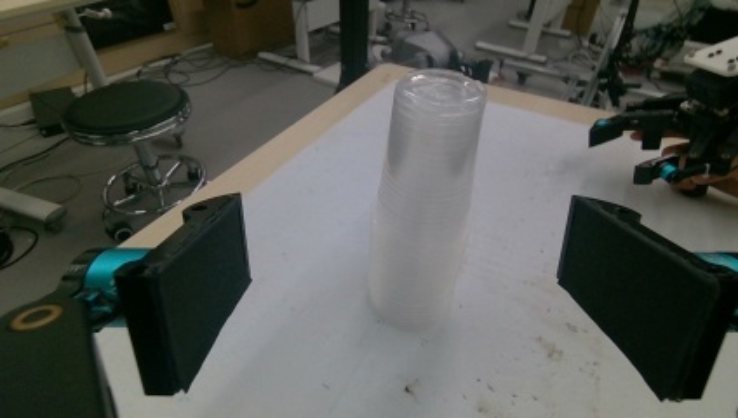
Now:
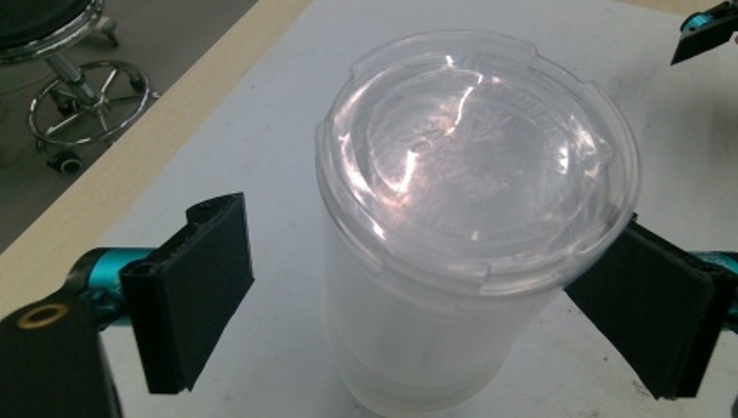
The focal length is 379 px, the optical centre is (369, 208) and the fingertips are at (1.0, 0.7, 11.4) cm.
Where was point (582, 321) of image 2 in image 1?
[534, 289]
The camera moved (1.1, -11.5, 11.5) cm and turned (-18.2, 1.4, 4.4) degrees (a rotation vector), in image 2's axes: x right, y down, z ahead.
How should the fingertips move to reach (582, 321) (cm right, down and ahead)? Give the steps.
Match in image 1: (534, 289)
Lens distortion: small
Without the rotation = (534, 289) rotated by (18.2, -1.4, -4.4) degrees = (522, 155)
Parallax in y = 155 - 321 = -166 px
Pixels from centre = 155 - 208 = -53 px
Depth = (focal length * move down - pixels from centre * move ahead) / parallax = (379 * (-11.5) - (-53) * 11.5) / (-166) = (-4358.5 - (-609.5)) / (-166) = -3749 / (-166) = 22.6 cm
Right of the camera = (x - centre x) * depth / focal length = (582 - 369) * 22.6 / 379 = 12.7 cm
Down from the camera = (y - centre y) * depth / focal length = (321 - 208) * 22.6 / 379 = 6.7 cm
Offset = (right, down, depth) - fingertips = (12.7, 6.7, 22.6) - (1.0, 0.7, 11.4) = (11.7, 6.0, 11.2) cm
Between the fingers? no
